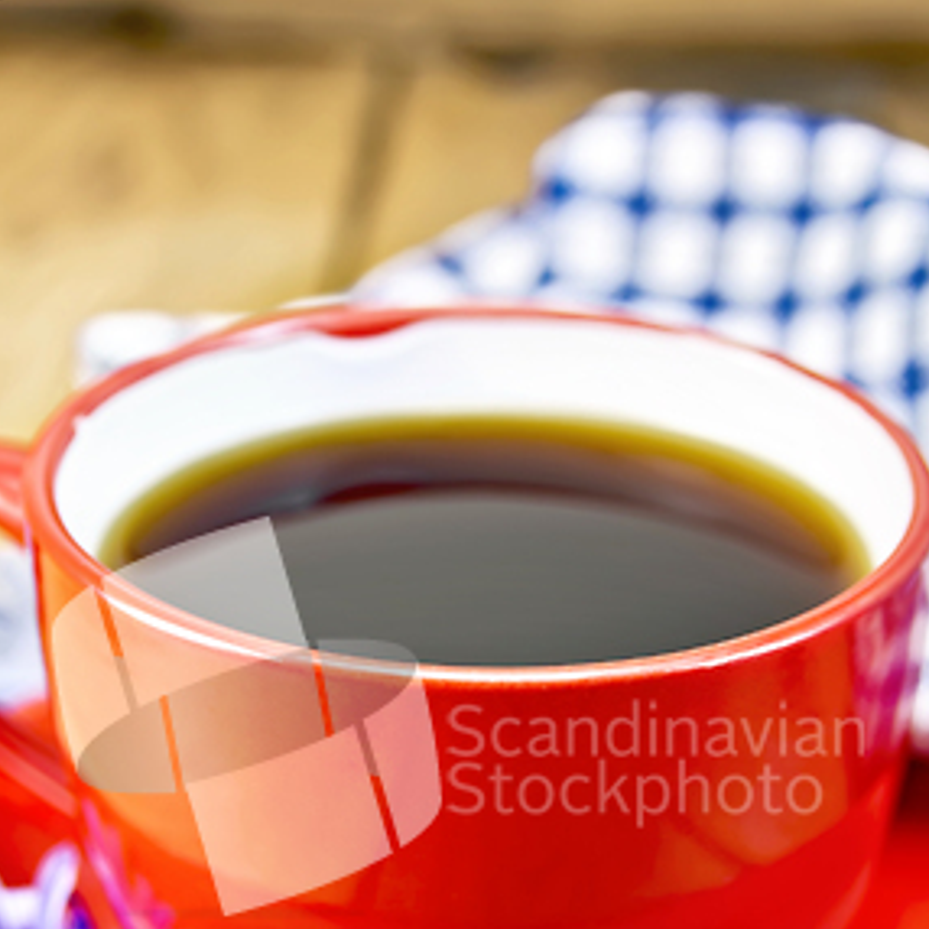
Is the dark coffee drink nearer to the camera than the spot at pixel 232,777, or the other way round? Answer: the spot at pixel 232,777
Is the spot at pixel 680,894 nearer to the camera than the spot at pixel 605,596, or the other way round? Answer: the spot at pixel 680,894
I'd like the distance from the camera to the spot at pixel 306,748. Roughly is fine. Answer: approximately 0.20 m
